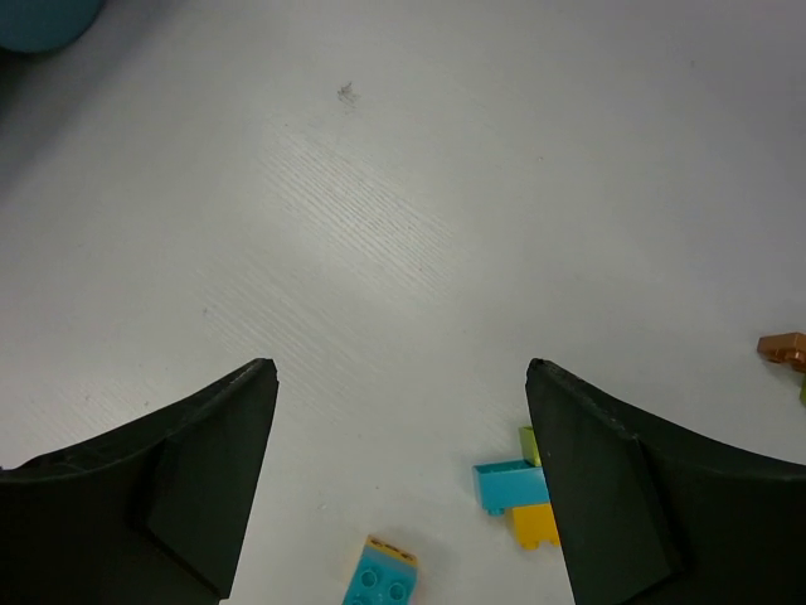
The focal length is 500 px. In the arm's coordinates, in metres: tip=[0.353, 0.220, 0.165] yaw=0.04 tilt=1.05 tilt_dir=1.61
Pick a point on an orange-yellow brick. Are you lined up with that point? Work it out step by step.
Orange-yellow brick: at (533, 522)
Going straight down, the gripper lands at: (407, 386)
Gap right in the picture ~ 0.067 m
Gap up in the picture ~ -0.074 m
Picture right, in the arm's axes = (cos(yaw), sin(yaw)) = (cos(0.04), sin(0.04)) = (0.999, 0.040)
Picture up, in the arm's axes = (-sin(yaw), cos(yaw)) = (-0.040, 0.999)
Move = gap right * picture right + gap up * picture up = 0.067 * (0.999, 0.040) + (-0.074) * (-0.040, 0.999) = (0.070, -0.071) m
New position = tip + move = (0.353, 0.220) + (0.070, -0.071) = (0.423, 0.149) m
Length of the move = sqrt(0.070**2 + (-0.071)**2) = 0.100 m
Lined up (within 0.02 m)? 0.100 >= 0.02, so no
